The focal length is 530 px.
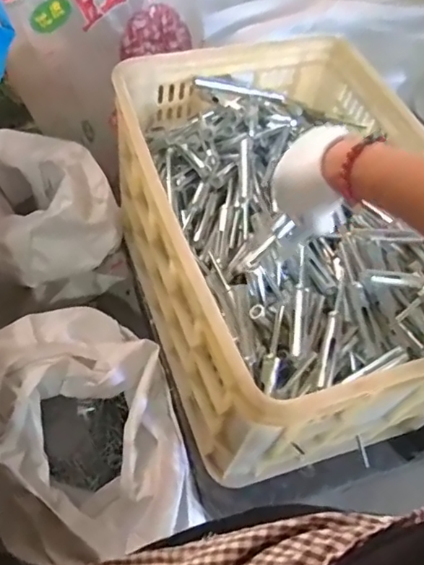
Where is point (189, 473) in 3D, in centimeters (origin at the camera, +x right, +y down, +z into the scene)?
(-3.2, 26.1, 71.6)

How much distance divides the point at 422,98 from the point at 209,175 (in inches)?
27.39

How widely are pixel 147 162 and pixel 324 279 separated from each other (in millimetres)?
248

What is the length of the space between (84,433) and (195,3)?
770 millimetres

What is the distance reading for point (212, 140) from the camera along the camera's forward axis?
738 mm

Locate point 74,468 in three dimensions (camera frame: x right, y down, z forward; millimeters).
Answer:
(-232, 311, 864)

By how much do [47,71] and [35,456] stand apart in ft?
2.19

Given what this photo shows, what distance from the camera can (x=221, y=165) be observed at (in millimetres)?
748

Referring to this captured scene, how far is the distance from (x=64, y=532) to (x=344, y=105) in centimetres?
71.7

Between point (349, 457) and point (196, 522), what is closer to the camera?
point (196, 522)

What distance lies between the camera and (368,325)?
596 mm

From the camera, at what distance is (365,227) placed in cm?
67.2

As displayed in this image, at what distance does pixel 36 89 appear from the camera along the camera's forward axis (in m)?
0.96

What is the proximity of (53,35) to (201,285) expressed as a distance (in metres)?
0.61

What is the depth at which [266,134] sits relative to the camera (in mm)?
727

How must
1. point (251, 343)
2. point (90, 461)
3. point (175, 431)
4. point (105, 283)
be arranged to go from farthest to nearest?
point (105, 283) > point (90, 461) > point (175, 431) > point (251, 343)

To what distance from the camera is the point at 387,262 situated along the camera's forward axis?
66.1cm

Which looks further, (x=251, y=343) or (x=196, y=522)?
(x=196, y=522)

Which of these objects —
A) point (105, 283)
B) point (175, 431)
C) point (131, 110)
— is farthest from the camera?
point (105, 283)

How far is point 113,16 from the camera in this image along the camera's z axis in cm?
86.5

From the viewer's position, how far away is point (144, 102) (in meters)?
0.77

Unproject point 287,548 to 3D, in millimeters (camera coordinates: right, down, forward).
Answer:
(53, 190, 378)

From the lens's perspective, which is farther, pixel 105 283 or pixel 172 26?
pixel 105 283
